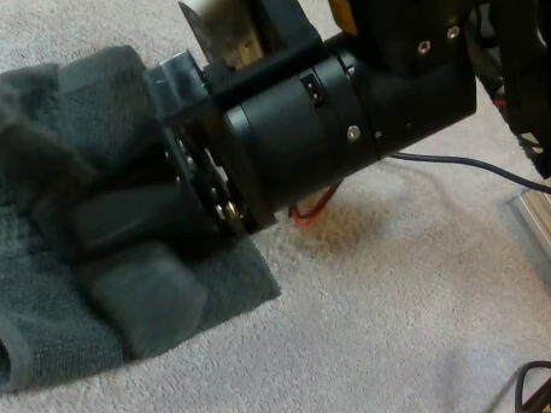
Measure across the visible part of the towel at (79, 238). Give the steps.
True span ≈ 14.9 cm
Endpoints: (1, 76), (137, 358)
Apparent span = sqrt((137 - 1)^2 + (358 - 76)^2) = 313 px
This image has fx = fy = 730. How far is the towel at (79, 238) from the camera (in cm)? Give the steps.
Depth = focal length * true span / apparent span = 730 * 14.9 / 313 = 34.8 cm
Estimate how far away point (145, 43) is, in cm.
43.2
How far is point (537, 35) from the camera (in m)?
0.266
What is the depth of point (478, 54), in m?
0.290
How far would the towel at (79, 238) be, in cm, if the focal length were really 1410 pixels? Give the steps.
Depth = focal length * true span / apparent span = 1410 * 14.9 / 313 = 67.1 cm
